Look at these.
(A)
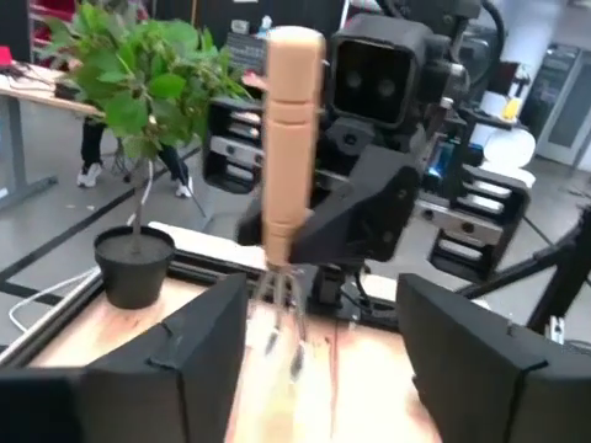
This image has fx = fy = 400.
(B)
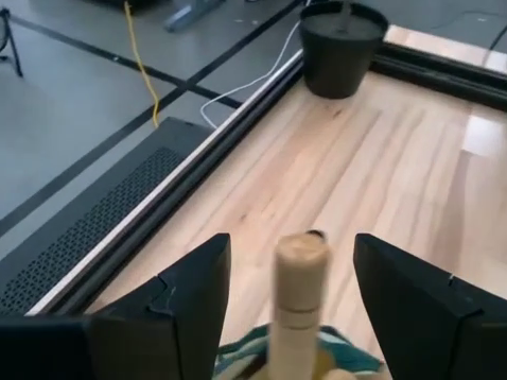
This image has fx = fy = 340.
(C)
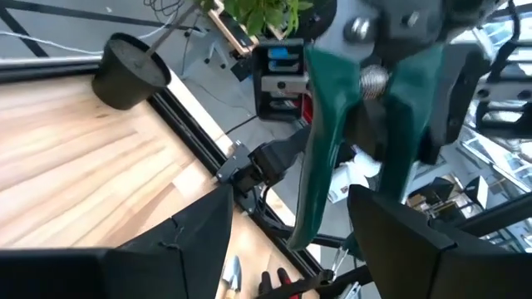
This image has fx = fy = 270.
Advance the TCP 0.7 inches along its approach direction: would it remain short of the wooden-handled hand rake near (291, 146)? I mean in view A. yep
